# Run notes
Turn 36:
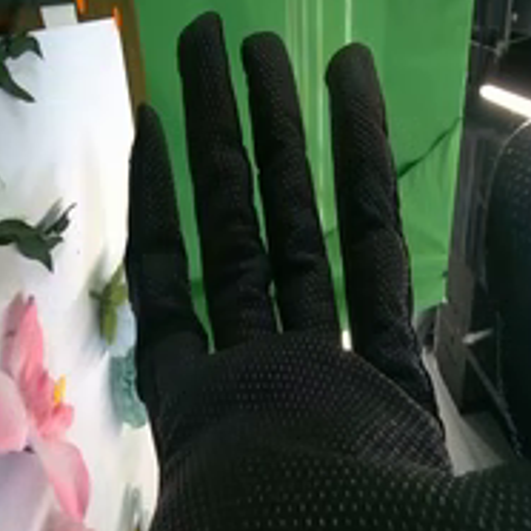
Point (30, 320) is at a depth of 20.3 centimetres.
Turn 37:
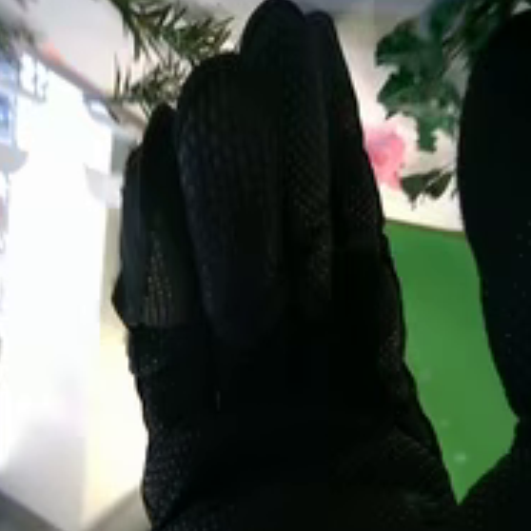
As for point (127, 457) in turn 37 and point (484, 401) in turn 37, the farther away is point (127, 457) in turn 37.
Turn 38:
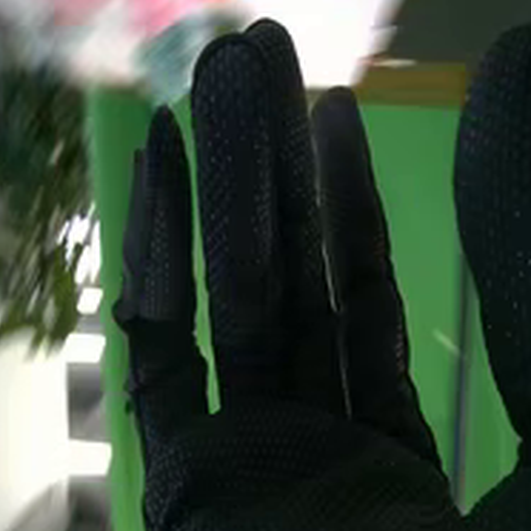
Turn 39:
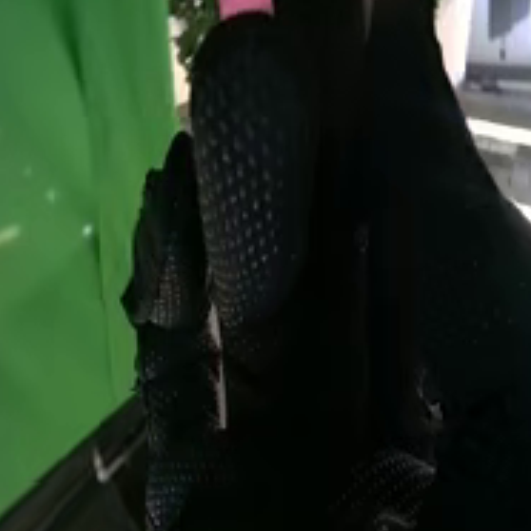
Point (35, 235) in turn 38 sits 239.3 centimetres from the camera.
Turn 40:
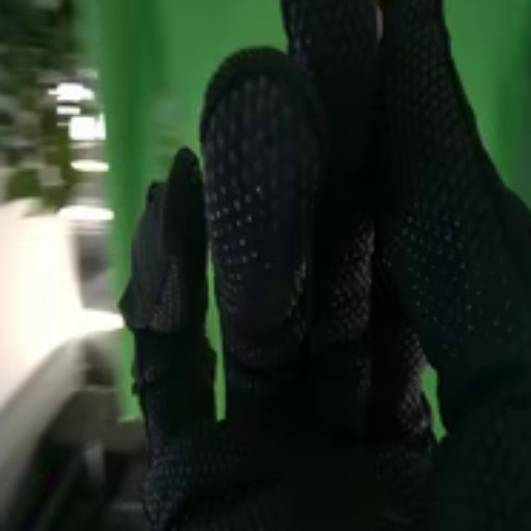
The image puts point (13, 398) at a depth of 255.9 centimetres.
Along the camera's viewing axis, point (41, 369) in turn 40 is 279.0 centimetres out.
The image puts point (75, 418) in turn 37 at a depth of 260.6 centimetres.
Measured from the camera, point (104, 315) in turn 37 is 261.0 centimetres away.
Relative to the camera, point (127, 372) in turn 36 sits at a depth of 29.6 centimetres.
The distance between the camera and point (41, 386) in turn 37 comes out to 267.7 centimetres.
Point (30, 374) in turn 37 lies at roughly 270.3 centimetres from the camera.
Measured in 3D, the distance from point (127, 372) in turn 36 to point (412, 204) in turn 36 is 74.0 centimetres.
